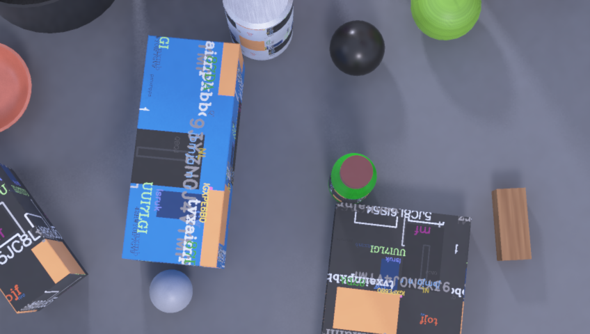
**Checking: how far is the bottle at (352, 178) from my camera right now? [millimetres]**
807 mm.

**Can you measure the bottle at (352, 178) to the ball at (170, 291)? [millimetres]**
211 mm.

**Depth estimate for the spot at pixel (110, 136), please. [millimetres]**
918 mm.

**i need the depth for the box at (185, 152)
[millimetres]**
816 mm.

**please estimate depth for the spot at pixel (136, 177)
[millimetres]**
813 mm.

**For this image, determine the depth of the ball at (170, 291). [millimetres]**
855 mm.

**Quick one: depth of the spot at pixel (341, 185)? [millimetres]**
826 mm.

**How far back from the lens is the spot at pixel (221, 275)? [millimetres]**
900 mm.

